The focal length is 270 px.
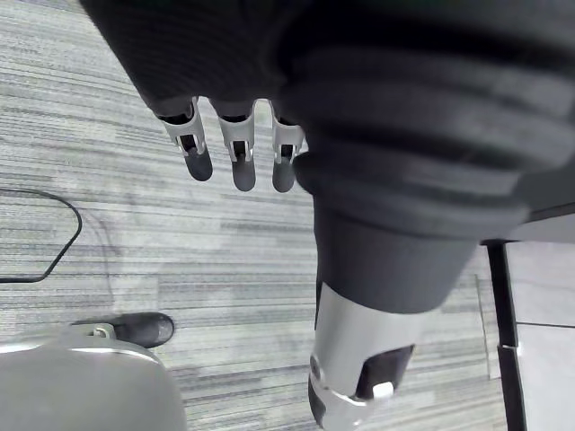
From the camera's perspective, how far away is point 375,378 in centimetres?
8.5

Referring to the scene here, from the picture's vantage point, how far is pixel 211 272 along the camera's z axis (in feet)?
1.998

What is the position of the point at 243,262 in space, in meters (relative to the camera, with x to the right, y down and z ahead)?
(-0.120, 0.091, 0.636)

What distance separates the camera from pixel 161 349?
0.547 m

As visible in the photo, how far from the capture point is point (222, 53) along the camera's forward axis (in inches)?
2.46

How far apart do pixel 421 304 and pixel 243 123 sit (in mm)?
122

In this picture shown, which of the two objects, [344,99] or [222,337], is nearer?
[344,99]

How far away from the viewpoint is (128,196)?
58.5cm

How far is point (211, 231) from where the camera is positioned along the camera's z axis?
0.628 m

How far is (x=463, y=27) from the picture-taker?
43 mm

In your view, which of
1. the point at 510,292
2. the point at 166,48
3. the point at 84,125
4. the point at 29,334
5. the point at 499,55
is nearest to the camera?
the point at 499,55

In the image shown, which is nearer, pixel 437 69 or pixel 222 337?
pixel 437 69

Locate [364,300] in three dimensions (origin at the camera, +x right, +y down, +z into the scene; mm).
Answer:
(17, 19, 66)

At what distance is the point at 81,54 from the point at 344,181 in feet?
2.748

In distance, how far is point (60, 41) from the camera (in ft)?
1.984

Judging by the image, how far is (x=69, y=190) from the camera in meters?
0.551

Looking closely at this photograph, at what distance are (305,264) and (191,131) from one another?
57.6 cm

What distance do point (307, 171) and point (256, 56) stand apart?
28mm

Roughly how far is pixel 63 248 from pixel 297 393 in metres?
0.577

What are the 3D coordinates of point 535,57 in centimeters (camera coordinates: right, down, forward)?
(3.8, -2.6, 4.2)

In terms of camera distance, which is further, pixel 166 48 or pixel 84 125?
pixel 84 125

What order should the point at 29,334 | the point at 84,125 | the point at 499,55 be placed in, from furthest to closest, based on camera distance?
1. the point at 84,125
2. the point at 29,334
3. the point at 499,55

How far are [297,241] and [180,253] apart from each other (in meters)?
0.279
